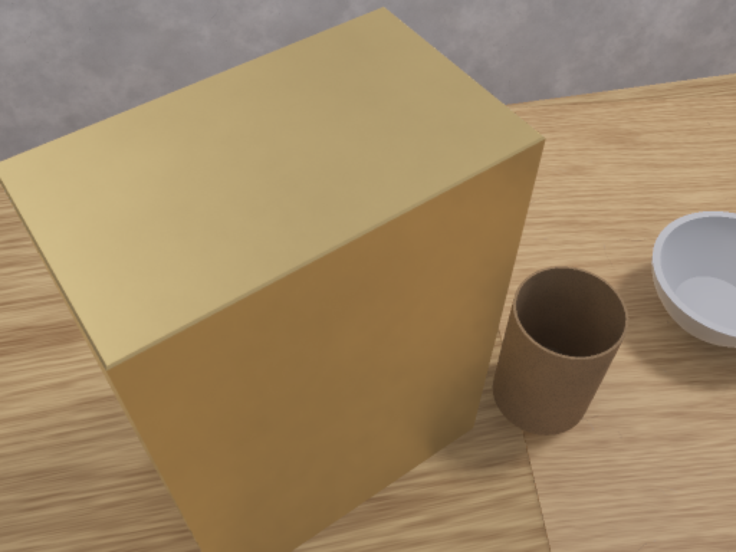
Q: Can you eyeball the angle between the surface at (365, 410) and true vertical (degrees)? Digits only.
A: 0
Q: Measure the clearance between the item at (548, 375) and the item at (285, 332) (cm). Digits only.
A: 2
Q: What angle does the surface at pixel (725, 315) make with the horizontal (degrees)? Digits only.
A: 0
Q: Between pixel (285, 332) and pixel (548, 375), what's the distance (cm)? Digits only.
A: 18
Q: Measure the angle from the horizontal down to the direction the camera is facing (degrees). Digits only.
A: 52
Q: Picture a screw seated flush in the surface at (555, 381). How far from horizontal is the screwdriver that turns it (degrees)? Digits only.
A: 0
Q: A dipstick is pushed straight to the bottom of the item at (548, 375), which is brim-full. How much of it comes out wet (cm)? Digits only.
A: 8
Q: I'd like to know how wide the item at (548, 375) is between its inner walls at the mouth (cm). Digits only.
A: 5
